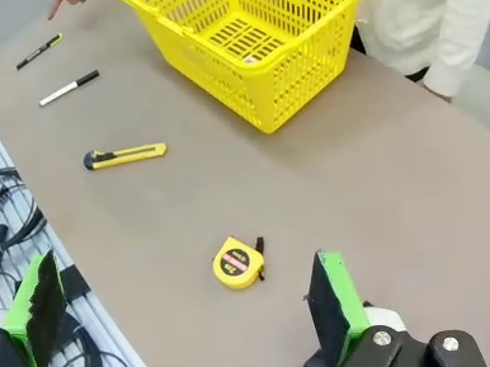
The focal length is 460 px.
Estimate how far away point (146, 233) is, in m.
0.66
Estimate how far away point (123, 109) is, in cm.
84.1
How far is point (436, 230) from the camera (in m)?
0.54
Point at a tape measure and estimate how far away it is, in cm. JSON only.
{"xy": [238, 260], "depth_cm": 57.4}
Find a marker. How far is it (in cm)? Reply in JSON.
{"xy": [85, 79], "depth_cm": 91.6}
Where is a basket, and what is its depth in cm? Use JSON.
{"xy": [246, 13], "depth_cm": 90.1}
